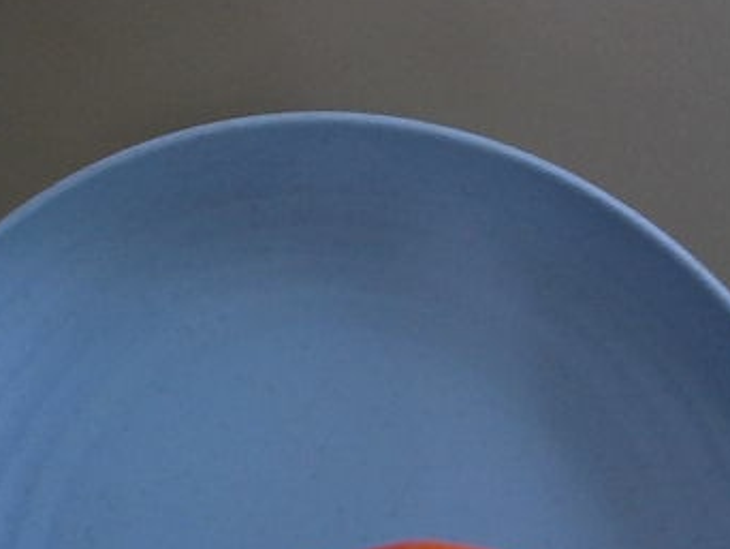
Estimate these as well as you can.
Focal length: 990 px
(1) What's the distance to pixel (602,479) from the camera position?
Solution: 0.230 m
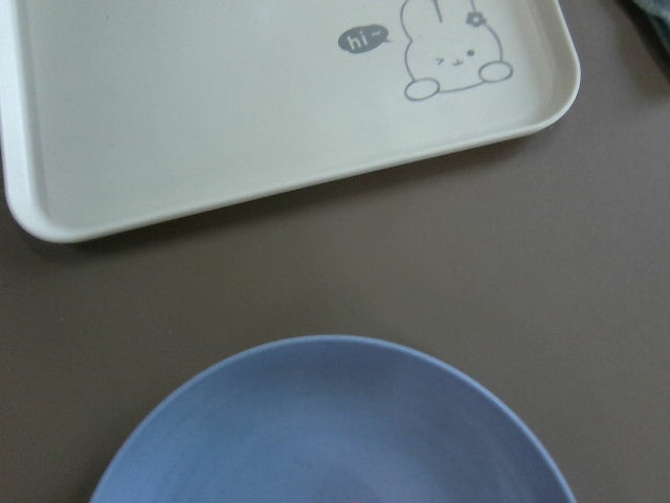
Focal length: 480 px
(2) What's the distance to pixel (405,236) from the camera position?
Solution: 0.278 m
